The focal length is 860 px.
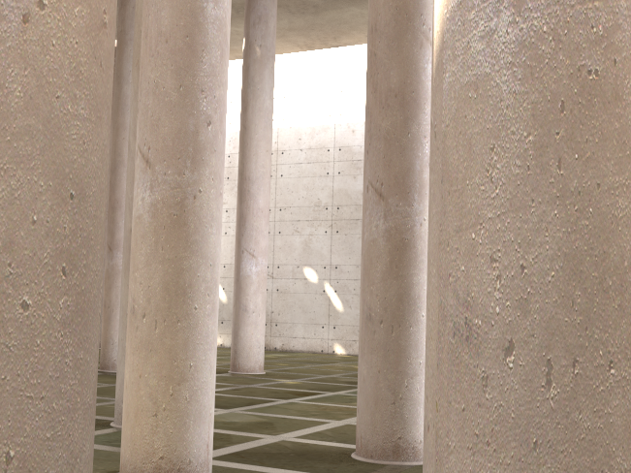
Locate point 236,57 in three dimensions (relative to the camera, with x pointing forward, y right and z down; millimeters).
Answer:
(30943, -2832, -6445)

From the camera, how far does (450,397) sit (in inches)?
110

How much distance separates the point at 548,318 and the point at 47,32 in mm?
1873

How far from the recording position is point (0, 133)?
2.77 meters

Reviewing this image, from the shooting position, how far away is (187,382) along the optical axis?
7219 mm

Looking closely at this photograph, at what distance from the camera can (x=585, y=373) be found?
8.58ft

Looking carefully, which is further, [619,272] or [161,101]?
[161,101]

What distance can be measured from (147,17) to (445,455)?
5.78 meters

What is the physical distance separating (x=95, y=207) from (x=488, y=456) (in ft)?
5.17

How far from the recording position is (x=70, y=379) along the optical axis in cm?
290

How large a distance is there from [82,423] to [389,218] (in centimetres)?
628

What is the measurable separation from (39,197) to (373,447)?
6612 millimetres

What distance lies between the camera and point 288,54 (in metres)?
32.3

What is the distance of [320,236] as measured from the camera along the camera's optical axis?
3080 cm

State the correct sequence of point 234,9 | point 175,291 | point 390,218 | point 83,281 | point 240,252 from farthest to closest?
point 234,9 → point 240,252 → point 390,218 → point 175,291 → point 83,281

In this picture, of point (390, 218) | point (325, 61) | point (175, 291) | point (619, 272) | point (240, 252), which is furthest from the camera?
point (325, 61)

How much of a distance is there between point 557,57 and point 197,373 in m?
5.20

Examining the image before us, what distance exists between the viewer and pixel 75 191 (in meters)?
2.93

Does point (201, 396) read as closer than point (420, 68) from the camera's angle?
Yes

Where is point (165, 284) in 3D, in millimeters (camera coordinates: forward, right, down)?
(7233, -1270, 405)

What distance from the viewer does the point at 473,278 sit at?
109 inches

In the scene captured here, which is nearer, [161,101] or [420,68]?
[161,101]

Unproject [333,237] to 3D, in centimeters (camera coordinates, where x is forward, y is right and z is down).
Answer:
(3056, 65, 5)
